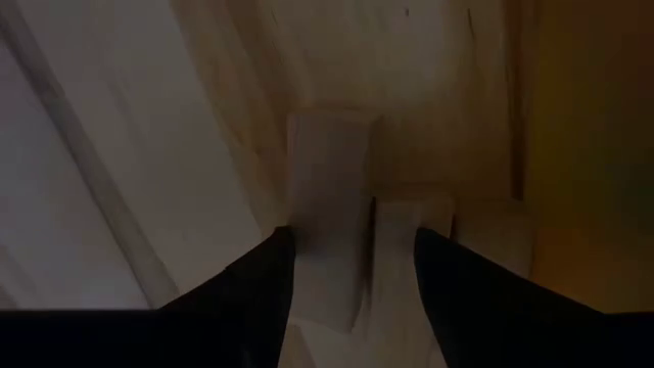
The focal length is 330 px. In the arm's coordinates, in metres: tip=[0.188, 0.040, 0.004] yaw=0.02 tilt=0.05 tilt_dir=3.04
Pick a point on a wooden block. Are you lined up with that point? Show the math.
Wooden block: at (329, 194)
Going straight down, the gripper lands at: (359, 244)
Offset right in the image: about -0.010 m
Offset up in the image: about 0.019 m
Image right, in the arm's axes = (cos(yaw), sin(yaw)) = (cos(0.02), sin(0.02)) = (1.000, 0.020)
Image up, in the arm's axes = (-sin(yaw), cos(yaw)) = (-0.020, 1.000)
Move = offset right * image right + offset up * image up = -0.010 * (1.000, 0.020) + 0.019 * (-0.020, 1.000) = (-0.010, 0.019) m
Goal = tip + move = (0.188, 0.040) + (-0.010, 0.019) = (0.178, 0.059) m
Length of the move = sqrt((-0.010)^2 + 0.019^2) = 0.021 m
Lined up (within 0.02 m)? 0.021 >= 0.02, so no
